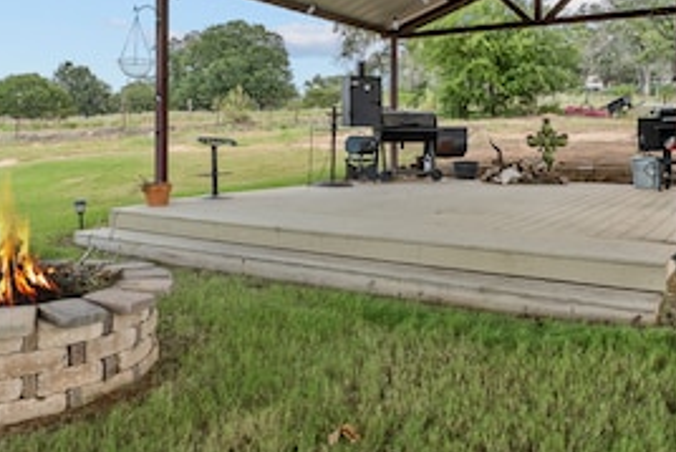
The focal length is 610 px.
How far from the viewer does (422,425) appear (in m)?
2.52

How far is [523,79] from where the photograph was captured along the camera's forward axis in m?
22.1

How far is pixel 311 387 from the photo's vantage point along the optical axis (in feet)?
9.47

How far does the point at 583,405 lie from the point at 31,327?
2.29 m

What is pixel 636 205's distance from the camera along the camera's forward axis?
19.1ft

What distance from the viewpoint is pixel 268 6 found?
7770 mm

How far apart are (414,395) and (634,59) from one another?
36911mm

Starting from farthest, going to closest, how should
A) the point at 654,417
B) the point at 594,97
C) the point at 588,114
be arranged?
the point at 594,97 > the point at 588,114 > the point at 654,417

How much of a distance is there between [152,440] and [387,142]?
21.3ft

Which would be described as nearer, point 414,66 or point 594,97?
point 414,66

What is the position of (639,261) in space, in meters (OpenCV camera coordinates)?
(1.80, 0.18, 3.62)

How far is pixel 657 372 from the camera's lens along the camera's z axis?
2.87 metres

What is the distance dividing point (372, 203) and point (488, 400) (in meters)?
3.71

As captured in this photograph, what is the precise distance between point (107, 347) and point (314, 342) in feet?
3.47

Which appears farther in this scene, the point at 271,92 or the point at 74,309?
the point at 271,92

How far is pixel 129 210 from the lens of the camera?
6.05 metres

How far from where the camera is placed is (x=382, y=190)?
7.38 meters

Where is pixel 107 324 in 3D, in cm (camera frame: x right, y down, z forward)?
(-102, 40, 287)

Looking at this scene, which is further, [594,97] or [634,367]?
[594,97]

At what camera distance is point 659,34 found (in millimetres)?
26994

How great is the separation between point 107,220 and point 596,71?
42.7 metres

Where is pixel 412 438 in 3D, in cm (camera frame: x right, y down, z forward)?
(29, 76, 243)

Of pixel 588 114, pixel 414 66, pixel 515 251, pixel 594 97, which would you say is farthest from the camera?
pixel 594 97
